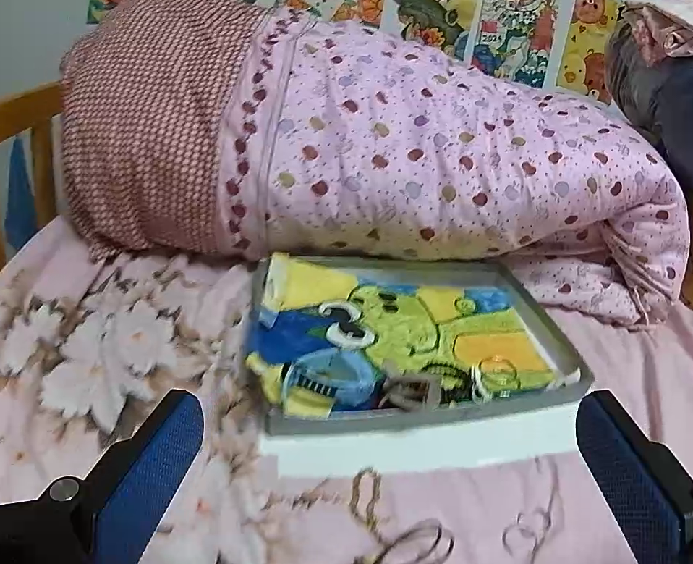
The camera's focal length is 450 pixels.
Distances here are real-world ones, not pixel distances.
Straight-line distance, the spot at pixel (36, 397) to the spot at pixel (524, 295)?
Straight line: 23.2 inches.

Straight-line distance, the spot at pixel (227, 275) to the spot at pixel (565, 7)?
Straight line: 50.4 inches.

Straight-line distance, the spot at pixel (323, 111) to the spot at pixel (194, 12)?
Straight line: 10.3 inches.

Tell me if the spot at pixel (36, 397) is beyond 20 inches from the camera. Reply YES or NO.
NO

